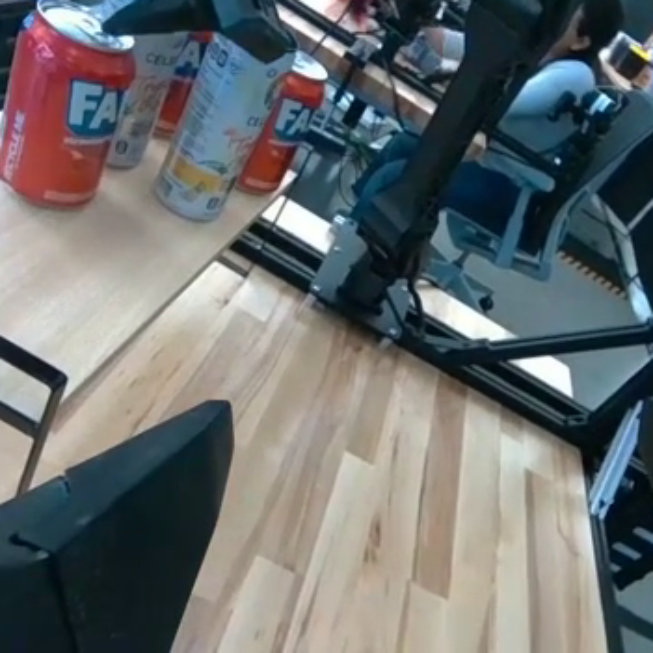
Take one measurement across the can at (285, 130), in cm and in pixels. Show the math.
Real span ≈ 12.7 cm
Opposite edges: (258, 192), (316, 61)
Apparent span = sqrt((316 - 258)^2 + (192 - 61)^2) = 143 px
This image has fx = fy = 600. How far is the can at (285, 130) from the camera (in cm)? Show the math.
Depth = focal length * real span / apparent span = 600 * 12.7 / 143 = 53.3 cm
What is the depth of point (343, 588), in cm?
49.2
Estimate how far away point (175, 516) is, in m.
0.083
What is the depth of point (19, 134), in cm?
37.8
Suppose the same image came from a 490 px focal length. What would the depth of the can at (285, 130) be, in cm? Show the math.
Depth = focal length * real span / apparent span = 490 * 12.7 / 143 = 43.5 cm
